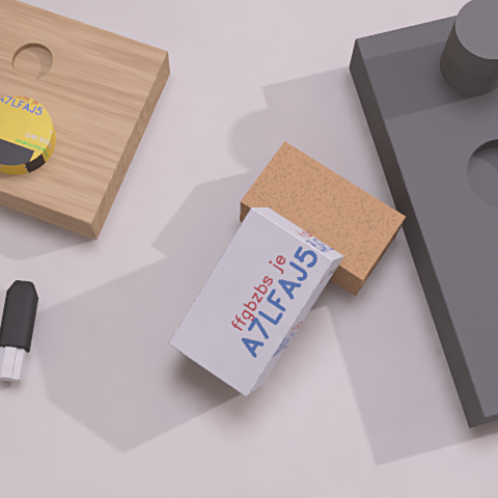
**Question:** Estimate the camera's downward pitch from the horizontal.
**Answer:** Approx. 72 deg.

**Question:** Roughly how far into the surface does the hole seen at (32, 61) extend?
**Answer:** Approx. 0.4 centimetres.

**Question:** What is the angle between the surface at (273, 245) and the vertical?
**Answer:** Approx. 66 deg.

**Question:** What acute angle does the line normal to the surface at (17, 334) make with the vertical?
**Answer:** Approx. 1 deg.

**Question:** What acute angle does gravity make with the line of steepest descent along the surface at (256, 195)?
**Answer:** Approx. 90 deg.

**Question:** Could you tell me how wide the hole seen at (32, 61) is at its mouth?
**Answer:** Approx. 2.1 centimetres.

